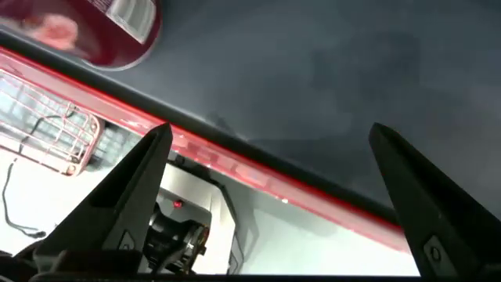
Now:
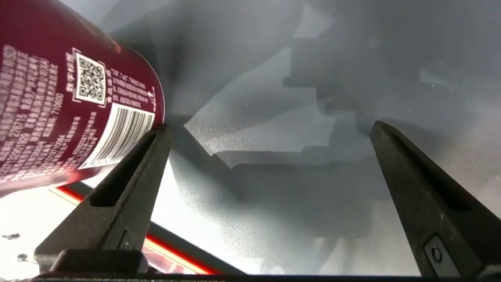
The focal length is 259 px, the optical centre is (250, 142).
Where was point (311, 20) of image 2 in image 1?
out of view
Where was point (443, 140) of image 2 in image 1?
[369, 12]
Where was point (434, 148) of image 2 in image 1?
[363, 19]
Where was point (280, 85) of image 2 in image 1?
out of view
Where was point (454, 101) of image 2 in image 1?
out of view
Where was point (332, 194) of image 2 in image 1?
[284, 63]
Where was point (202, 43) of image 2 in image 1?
out of view
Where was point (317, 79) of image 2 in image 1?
out of view
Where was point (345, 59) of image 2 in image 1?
out of view
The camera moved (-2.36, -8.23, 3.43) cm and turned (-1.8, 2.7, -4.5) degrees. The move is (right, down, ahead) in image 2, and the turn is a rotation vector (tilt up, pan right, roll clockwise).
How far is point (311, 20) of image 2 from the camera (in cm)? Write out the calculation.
Match in image 1: out of view, so can't triangulate
Estimated depth: about 13.2 cm
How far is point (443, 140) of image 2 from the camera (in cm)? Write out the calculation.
Match in image 1: (369, 12)
Lens distortion: small
With the camera's turn undone = (369, 12) rotated by (1.8, -2.7, 4.5) degrees = (366, 14)
Parallax in y = 14 - 140 = -126 px
Pixels from centre = 14 - 142 = -128 px
Depth = (focal length * move down - pixels from centre * move ahead) / parallax = (259 * (-8.23) - (-128) * 3.43) / (-126) = (-2131.57 - (-439.04)) / (-126) = -1692.53 / (-126) = 13.4 cm
